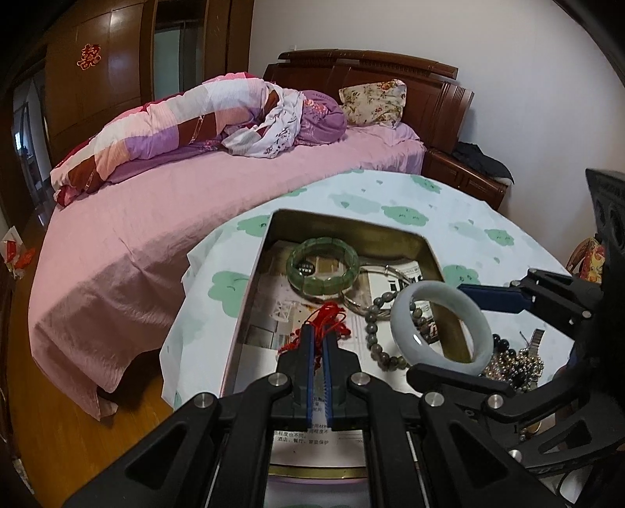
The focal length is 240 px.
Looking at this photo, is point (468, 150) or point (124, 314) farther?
point (468, 150)

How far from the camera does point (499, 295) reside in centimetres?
12.4

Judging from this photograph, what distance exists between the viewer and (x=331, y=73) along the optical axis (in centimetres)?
143.7

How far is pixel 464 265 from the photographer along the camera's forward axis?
253mm

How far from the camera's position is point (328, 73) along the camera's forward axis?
1.452 meters

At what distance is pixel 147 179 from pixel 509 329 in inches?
39.41

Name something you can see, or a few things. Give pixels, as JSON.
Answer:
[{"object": "red knotted cord", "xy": [332, 315]}]

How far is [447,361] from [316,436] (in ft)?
0.279

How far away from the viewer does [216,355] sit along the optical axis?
0.489ft

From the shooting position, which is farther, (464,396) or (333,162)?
(333,162)

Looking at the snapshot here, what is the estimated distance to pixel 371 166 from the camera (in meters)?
0.905

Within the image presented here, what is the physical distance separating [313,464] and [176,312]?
0.568 m

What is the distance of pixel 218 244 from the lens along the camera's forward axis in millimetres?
230

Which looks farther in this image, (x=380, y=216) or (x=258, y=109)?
(x=258, y=109)

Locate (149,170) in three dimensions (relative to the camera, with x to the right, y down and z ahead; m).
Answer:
(-0.635, -0.379, 0.703)

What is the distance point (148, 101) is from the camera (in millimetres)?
1596

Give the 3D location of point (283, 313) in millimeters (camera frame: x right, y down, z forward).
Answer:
(-23, 34, 179)

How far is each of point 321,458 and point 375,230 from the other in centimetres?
18.7
